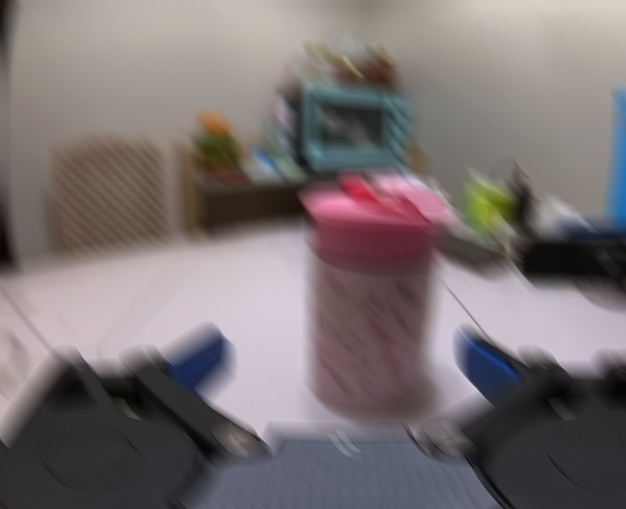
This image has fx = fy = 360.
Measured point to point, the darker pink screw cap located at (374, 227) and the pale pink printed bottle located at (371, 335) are 63 mm apart.
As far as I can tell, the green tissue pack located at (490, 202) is 621 mm from the camera.
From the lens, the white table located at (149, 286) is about 423 mm away.
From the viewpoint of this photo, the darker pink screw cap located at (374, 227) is 182 mm away.
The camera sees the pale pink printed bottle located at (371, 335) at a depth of 200 mm.
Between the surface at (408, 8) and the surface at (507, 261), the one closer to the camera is the surface at (507, 261).
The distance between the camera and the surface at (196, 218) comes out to 987 mm.
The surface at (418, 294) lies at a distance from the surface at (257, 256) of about 364 mm.
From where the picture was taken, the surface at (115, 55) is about 1018 mm away.
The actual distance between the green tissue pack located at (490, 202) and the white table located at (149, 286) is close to 591 mm.
